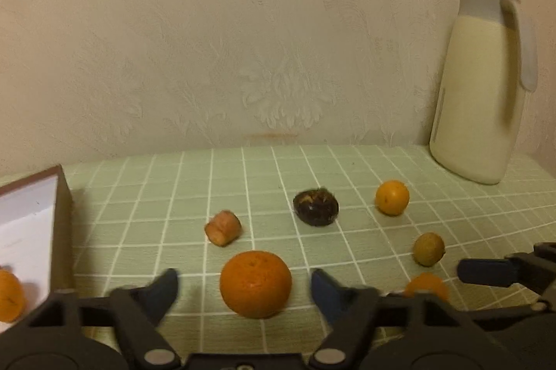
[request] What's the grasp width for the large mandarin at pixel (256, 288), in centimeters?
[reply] About 4.3 centimeters.
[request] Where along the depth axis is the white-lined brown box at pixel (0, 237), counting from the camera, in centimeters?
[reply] About 23.3 centimeters.
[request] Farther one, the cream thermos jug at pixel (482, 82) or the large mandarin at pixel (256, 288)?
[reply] The cream thermos jug.
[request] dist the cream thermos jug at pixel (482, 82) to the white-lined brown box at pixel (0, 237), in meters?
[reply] About 0.586 meters.
